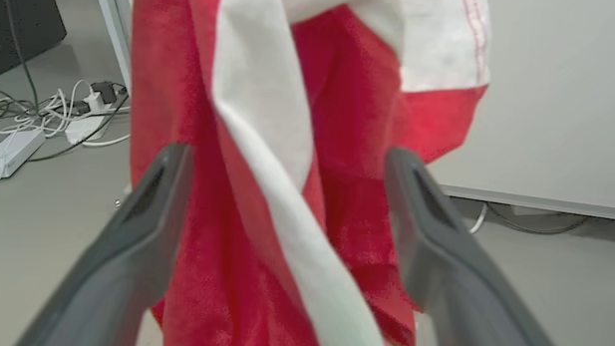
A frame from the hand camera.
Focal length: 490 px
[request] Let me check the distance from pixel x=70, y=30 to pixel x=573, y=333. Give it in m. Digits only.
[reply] 2.343
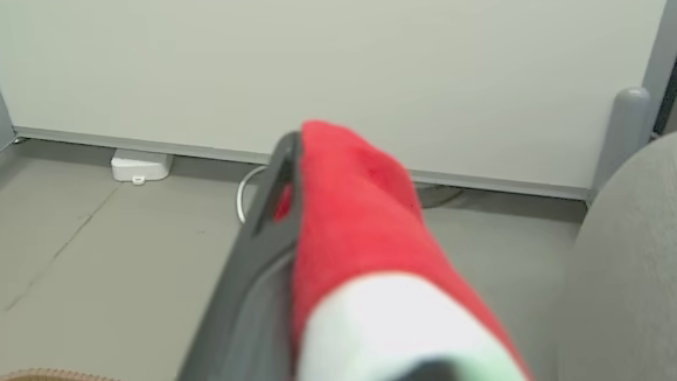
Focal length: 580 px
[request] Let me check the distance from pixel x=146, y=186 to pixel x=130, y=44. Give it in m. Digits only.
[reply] 0.244
